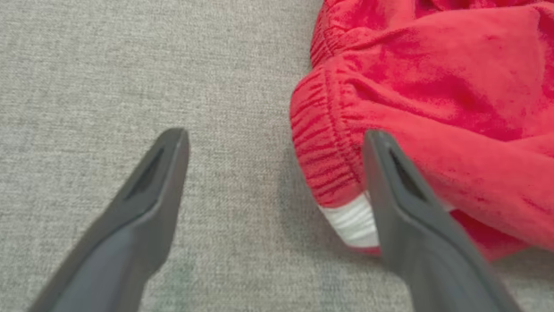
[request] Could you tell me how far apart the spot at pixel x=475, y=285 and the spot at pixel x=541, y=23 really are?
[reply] About 17.2 centimeters.
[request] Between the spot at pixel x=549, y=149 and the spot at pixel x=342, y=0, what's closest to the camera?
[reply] The spot at pixel x=549, y=149.
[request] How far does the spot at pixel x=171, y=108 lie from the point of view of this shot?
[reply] About 16.9 centimeters.
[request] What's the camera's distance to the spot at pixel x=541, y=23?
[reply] About 19.4 centimeters.
